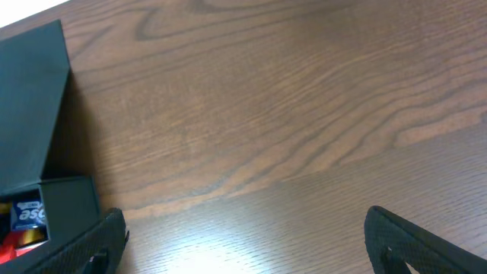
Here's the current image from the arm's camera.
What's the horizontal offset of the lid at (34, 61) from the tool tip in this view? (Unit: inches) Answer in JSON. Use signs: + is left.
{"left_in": 12.6}
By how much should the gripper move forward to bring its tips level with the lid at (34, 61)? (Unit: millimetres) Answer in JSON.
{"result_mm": 314}
